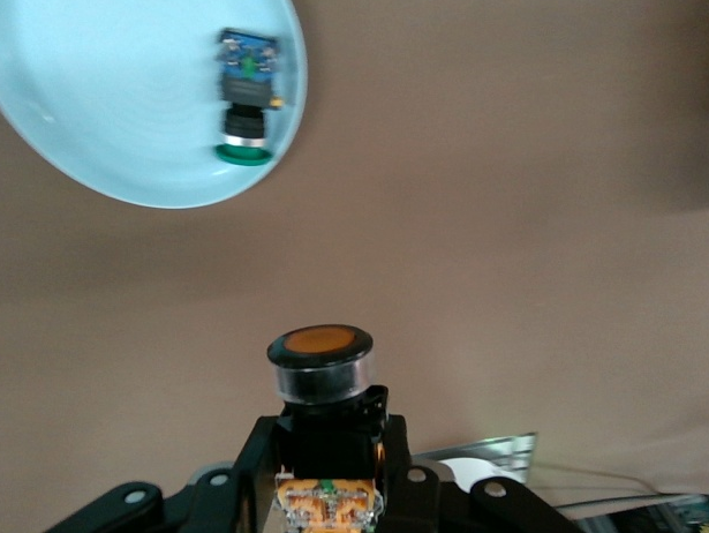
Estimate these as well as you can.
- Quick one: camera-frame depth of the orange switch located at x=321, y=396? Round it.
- Approx. 5 in.
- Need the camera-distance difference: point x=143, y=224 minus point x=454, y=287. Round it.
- Approx. -3 in.
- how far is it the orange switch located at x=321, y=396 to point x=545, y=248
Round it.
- Approx. 13 in.
